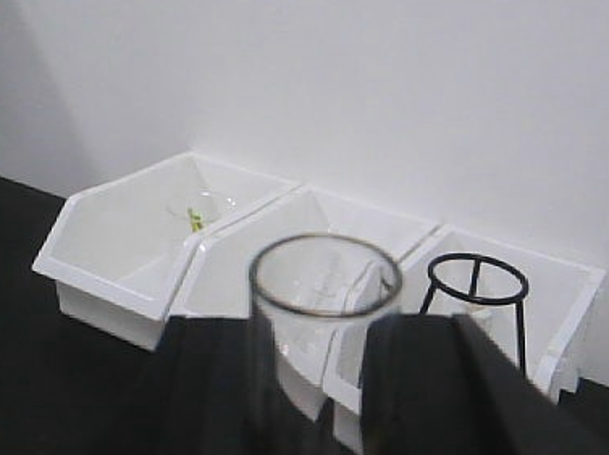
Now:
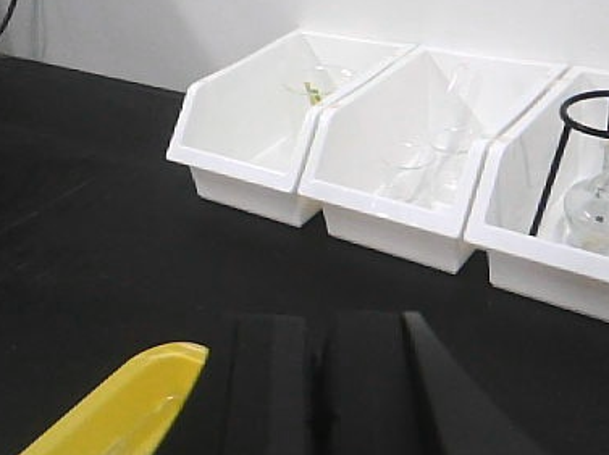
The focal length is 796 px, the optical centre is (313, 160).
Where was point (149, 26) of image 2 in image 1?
[36, 127]
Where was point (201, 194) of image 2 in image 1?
[63, 310]
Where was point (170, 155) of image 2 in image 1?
[36, 266]
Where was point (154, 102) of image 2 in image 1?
[30, 205]
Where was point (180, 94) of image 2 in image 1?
[59, 200]
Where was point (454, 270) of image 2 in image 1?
[314, 415]
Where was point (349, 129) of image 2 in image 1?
[226, 262]
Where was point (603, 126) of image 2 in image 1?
[465, 289]
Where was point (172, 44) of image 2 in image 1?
[57, 147]
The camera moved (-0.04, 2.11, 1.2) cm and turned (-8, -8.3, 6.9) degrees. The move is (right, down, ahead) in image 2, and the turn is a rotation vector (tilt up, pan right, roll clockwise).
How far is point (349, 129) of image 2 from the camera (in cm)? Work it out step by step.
In image 1: (226, 262)
Lens distortion: small
Without the rotation = (226, 262) rotated by (8, 8.3, -6.9) degrees = (348, 153)
Shift in y = 153 - 129 = 24 px
Pixels from centre = 153 - 160 = -7 px
Depth = (focal length * move down - pixels from centre * move ahead) / shift = (796 * 2.11 - (-7) * 1.2) / 24 = (1679.56 - (-8.4)) / 24 = 1687.96 / 24 = 70.3 cm
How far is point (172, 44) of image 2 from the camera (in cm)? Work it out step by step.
In image 1: (57, 147)
Lens distortion: small
Without the rotation = (57, 147) rotated by (8, 8.3, -6.9) degrees = (171, 61)
Shift in y = 61 - 44 = 17 px
Pixels from centre = 61 - 160 = -99 px
Depth = (focal length * move down - pixels from centre * move ahead) / shift = (796 * 2.11 - (-99) * 1.2) / 17 = (1679.56 - (-118.8)) / 17 = 1798.36 / 17 = 105.8 cm
